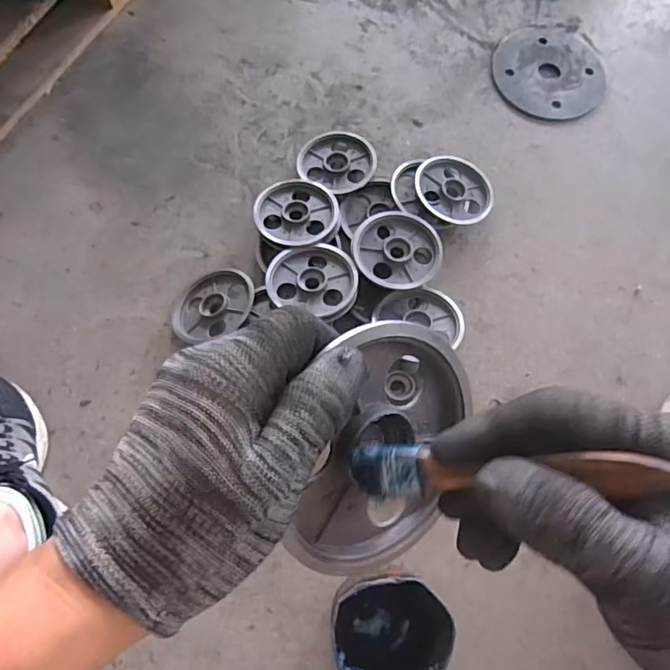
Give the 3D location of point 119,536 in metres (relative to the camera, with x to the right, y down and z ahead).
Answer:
(-0.072, 0.067, 0.175)

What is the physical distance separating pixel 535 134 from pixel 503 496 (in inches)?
33.44

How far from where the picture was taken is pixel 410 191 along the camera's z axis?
2.672 ft

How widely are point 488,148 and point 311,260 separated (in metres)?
0.37

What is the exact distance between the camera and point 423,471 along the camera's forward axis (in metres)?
0.22

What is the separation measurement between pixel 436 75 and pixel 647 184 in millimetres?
399

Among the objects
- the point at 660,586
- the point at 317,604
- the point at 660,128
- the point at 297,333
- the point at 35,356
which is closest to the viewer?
the point at 660,586

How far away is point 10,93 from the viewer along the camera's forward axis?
84.7cm

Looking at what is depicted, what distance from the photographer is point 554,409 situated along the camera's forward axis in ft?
0.62

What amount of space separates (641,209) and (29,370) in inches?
37.56

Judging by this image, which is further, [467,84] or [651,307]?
[467,84]

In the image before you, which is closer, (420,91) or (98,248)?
(98,248)

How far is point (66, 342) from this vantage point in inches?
29.29

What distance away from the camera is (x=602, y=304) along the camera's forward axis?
78.6 centimetres

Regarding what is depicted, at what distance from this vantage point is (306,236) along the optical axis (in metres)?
0.77

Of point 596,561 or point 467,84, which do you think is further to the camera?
point 467,84

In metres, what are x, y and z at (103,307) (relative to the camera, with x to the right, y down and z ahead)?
(-0.338, -0.040, 0.766)

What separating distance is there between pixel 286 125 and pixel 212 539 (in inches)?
32.14

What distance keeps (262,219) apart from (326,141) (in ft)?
0.63

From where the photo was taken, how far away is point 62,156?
2.764 ft

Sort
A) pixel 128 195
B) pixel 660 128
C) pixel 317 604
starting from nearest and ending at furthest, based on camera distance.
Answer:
pixel 317 604 < pixel 128 195 < pixel 660 128

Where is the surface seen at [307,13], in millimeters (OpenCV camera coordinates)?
(-51, -585, 955)

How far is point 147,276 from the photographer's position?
2.559 feet
